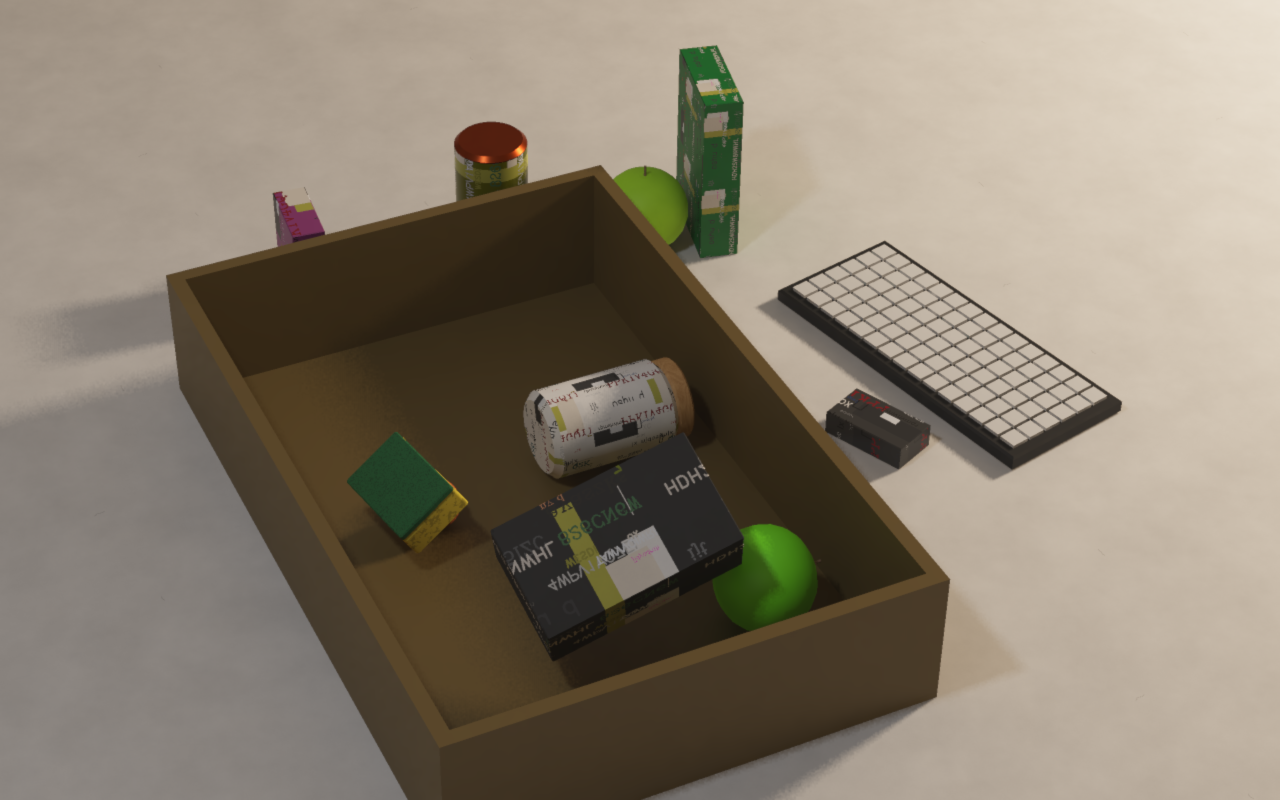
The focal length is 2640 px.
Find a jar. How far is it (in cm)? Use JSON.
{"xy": [607, 416], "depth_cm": 214.9}
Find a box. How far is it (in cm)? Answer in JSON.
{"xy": [618, 546], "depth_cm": 193.1}
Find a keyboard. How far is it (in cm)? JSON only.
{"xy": [950, 353], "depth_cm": 230.0}
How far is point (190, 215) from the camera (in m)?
2.48
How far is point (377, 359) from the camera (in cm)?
230.7
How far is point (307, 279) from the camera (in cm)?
225.4
